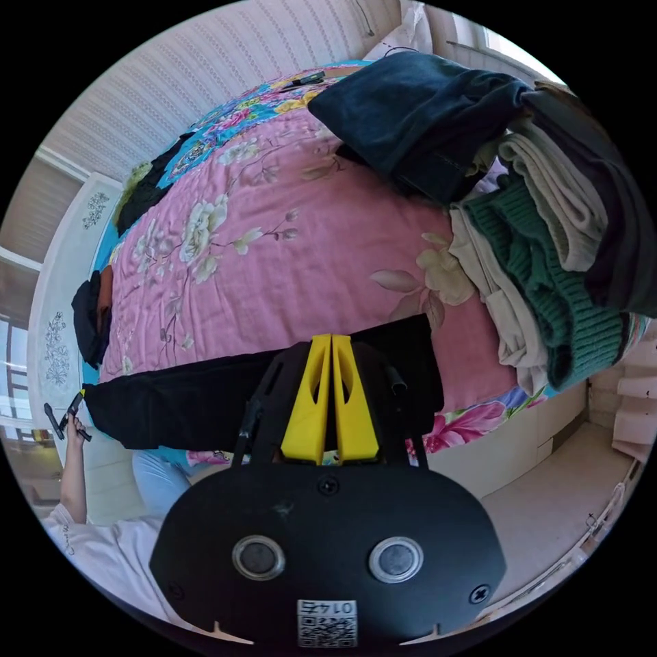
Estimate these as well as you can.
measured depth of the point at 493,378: 16 centimeters
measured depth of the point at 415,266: 19 centimeters
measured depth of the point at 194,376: 25 centimeters
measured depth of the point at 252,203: 26 centimeters
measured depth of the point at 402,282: 19 centimeters
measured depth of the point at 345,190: 22 centimeters
